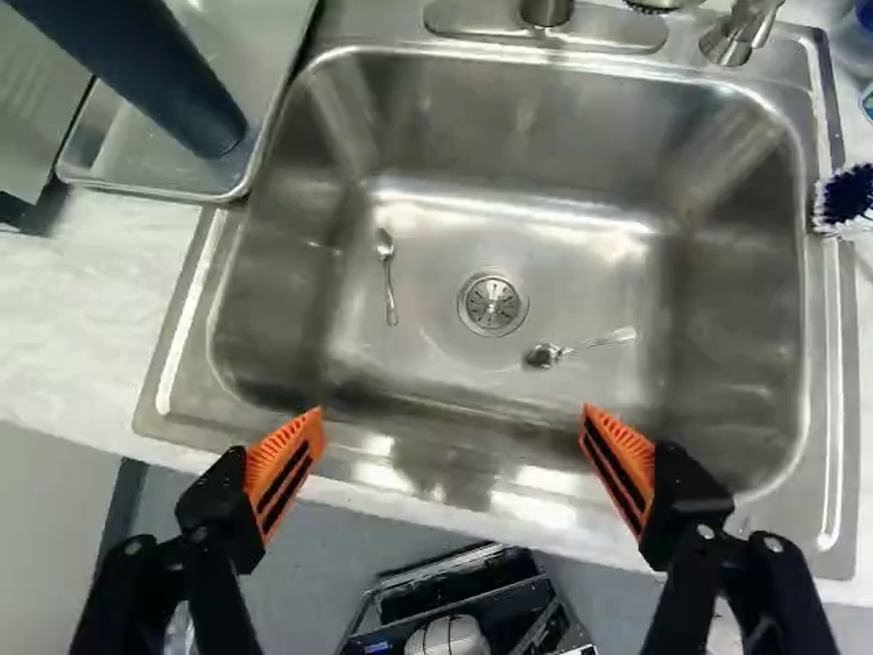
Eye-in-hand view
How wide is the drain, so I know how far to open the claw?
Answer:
Approx. 10.8 centimetres
